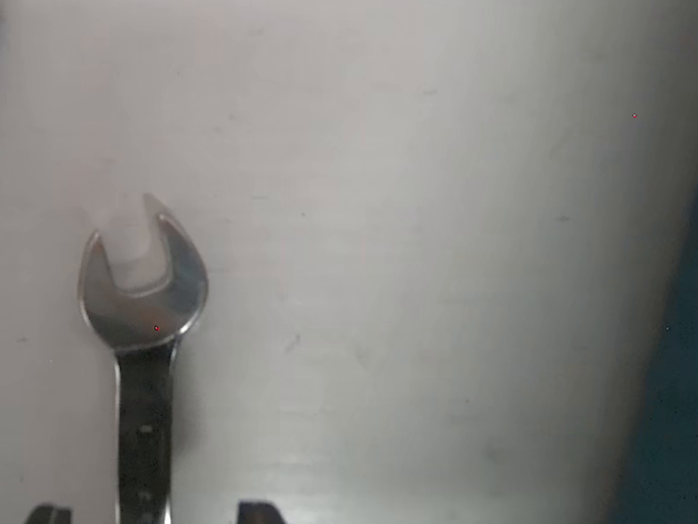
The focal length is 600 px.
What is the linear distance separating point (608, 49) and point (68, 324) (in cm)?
11.4

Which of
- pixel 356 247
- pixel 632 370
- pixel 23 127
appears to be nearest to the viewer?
pixel 23 127

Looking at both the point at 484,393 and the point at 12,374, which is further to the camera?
the point at 484,393

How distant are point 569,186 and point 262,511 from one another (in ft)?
0.269

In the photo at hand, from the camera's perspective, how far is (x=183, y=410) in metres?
0.113

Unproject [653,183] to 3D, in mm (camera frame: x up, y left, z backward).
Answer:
(15, -55, -139)

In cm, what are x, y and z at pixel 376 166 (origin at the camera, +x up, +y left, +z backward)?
(1.7, -0.4, -11.9)

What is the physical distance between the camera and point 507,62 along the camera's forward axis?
125mm

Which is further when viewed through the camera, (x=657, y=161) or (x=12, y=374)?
(x=657, y=161)

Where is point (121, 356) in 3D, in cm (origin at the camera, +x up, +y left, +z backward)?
(-1.7, 4.1, -10.5)

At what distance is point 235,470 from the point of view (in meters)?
0.118

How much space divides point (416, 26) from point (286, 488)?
86mm

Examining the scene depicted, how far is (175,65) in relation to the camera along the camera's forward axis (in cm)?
10.3

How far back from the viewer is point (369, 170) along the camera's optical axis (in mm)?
119

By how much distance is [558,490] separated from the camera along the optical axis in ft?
0.465

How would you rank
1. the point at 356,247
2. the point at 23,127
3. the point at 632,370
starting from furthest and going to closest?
the point at 632,370 > the point at 356,247 > the point at 23,127

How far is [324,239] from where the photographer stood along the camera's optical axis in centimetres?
11.7

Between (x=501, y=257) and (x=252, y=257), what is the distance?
1.90 inches

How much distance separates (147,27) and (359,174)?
4.7 centimetres

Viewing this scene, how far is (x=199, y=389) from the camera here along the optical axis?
0.372 feet

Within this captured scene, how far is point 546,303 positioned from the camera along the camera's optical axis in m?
0.135

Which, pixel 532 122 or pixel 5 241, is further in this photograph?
pixel 532 122
